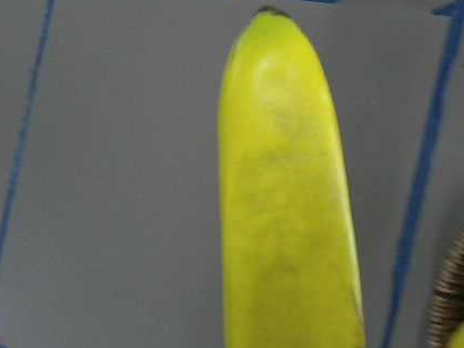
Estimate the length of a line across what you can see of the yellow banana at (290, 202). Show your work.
Real span ≈ 3.4 cm
Edge pixels: (221, 205), (348, 200)
Apparent span = √((348 − 221)² + (205 − 200)²) = 127 px
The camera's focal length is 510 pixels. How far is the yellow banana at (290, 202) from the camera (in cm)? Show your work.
Depth = focal length × real span ÷ apparent span = 510 × 3.4 ÷ 127 = 13.7 cm
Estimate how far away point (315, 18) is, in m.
0.40
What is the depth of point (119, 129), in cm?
47.7
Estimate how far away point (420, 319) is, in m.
0.35
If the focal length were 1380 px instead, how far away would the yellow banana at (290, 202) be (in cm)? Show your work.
Depth = focal length × real span ÷ apparent span = 1380 × 3.4 ÷ 127 = 36.9 cm
